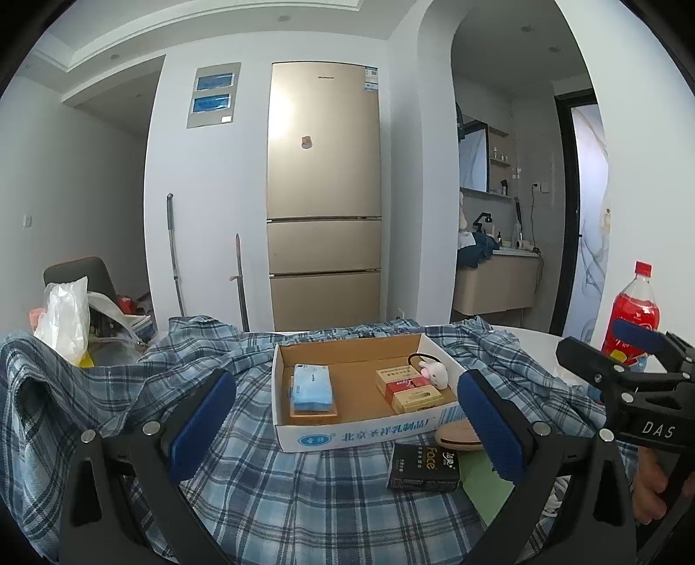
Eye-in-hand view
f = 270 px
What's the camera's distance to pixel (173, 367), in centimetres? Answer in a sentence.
Pixel (173, 367) appears at a camera distance of 32.8 centimetres.
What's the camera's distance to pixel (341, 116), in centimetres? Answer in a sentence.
Pixel (341, 116) lies at roughly 103.3 centimetres from the camera.
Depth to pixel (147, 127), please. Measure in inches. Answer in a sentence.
In this image, the depth of pixel (147, 127) is roughly 90.1 inches.
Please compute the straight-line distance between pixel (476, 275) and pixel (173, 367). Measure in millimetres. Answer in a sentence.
The distance separating pixel (476, 275) and pixel (173, 367) is roughly 1535 millimetres.
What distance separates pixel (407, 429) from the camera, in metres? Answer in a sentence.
Seen from the camera, pixel (407, 429) lies at a depth of 0.251 metres.
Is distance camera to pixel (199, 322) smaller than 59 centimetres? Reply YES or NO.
YES
